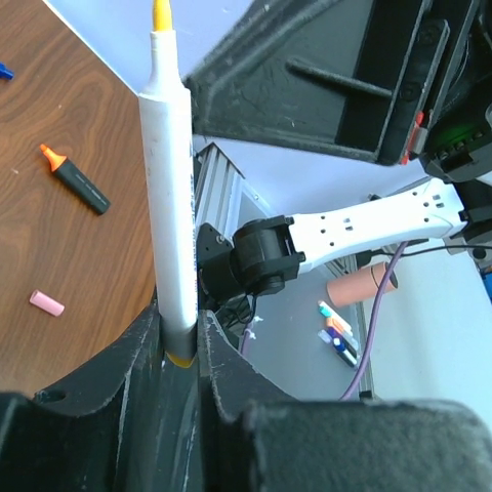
1. In a depth image where larger numbers mean farther from the camera, which would have the smaller value, the yellow cap located at [159, 19] or the pink cap located at [38, 299]?
the yellow cap
2. In a horizontally flipped copy of this image, which side of the pink cap located at [38, 299] would the yellow cap located at [159, 19] be on, left or right?
left
3. Which direction should a lid resting on the pink cap located at [38, 299] be shifted in the image to cover the yellow cap located at [159, 19] instead, right or left?
right
4. Towing the pink cap located at [38, 299] and the yellow cap located at [159, 19] away from the lens together, is the yellow cap located at [159, 19] the trailing one?
yes
